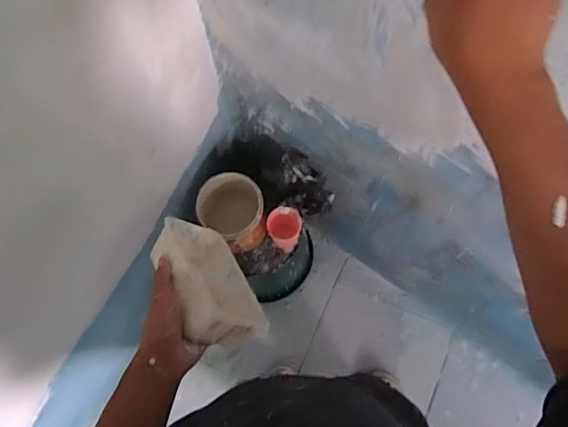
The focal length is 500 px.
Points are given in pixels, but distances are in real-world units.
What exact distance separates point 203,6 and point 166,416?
2.220 ft

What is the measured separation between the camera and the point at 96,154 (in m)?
0.776

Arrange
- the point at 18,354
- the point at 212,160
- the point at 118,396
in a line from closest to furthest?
1. the point at 118,396
2. the point at 18,354
3. the point at 212,160

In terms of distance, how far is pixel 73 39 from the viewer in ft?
2.102

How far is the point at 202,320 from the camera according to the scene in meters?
0.585

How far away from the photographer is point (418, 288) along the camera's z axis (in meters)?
1.530

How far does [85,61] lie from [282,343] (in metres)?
1.099

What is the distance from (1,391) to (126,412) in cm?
35.2

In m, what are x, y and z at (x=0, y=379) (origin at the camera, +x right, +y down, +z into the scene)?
(-0.426, 0.249, 0.758)

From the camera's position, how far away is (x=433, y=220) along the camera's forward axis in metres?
0.996

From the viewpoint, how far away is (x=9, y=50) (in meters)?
0.569

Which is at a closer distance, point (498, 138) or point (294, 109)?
point (498, 138)

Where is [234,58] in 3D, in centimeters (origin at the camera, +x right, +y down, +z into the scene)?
(-10.0, -31.4, 99.9)

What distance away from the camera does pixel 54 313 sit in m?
0.835

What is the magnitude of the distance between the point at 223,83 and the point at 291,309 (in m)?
0.759

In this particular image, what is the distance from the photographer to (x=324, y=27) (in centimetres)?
70.6

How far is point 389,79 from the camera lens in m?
0.692

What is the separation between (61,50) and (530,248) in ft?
1.916

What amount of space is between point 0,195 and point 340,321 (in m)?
1.141

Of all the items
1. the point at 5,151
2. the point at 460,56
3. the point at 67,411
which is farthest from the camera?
the point at 67,411

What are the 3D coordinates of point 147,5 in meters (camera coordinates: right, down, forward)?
(-0.201, -0.308, 0.736)

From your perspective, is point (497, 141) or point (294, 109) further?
point (294, 109)

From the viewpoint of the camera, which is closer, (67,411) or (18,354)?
(18,354)
